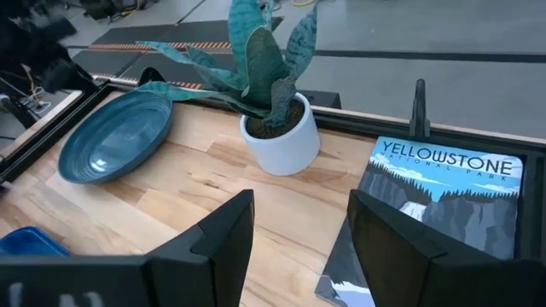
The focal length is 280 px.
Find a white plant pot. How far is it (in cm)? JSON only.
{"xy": [285, 153], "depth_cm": 36.2}
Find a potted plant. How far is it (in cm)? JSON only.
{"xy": [257, 89], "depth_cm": 27.6}
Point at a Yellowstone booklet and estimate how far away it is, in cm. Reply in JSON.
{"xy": [452, 186], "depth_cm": 31.4}
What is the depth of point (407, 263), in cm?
6.5
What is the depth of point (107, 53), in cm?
377.5
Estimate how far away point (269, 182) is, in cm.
40.0
